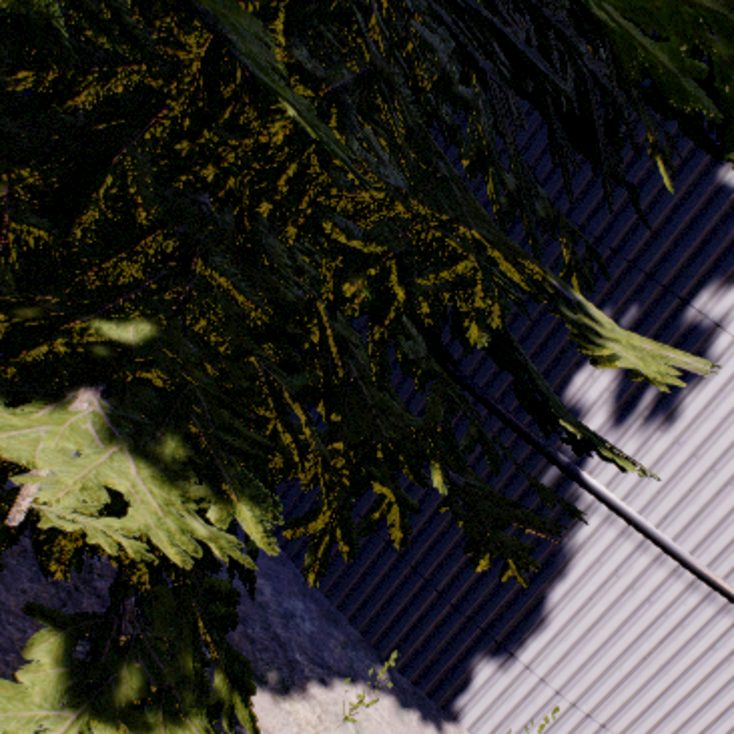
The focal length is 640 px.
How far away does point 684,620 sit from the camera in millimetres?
5408

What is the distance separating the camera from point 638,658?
18.3 ft

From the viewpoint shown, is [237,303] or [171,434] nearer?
[171,434]

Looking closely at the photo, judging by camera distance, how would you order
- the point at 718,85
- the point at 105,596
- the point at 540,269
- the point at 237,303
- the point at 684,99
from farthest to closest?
the point at 105,596 → the point at 237,303 → the point at 540,269 → the point at 684,99 → the point at 718,85

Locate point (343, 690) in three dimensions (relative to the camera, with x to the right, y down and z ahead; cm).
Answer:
(-19, 301, 576)

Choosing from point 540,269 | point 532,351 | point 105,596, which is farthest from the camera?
point 532,351

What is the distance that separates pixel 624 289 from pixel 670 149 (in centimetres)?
117

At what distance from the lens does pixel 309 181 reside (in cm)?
370

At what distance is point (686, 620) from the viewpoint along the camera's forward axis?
540 centimetres

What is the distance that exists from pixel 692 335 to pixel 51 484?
4815mm

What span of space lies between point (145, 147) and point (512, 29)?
2314 mm

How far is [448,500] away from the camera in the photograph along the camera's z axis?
5226 mm

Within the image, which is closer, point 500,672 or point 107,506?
point 107,506

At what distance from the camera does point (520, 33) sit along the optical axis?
2597 millimetres

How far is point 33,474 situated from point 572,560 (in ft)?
15.2

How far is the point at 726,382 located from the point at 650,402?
63cm

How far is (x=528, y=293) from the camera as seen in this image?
18.8 ft

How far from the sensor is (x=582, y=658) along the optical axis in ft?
18.7

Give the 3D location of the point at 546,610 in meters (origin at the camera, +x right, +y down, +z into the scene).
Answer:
(1.73, 2.33, 5.81)

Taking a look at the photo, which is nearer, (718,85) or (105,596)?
(718,85)

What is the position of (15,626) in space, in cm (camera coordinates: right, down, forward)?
(-243, 184, 464)

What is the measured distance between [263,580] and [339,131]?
4624 mm

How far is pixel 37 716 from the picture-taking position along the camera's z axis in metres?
3.26
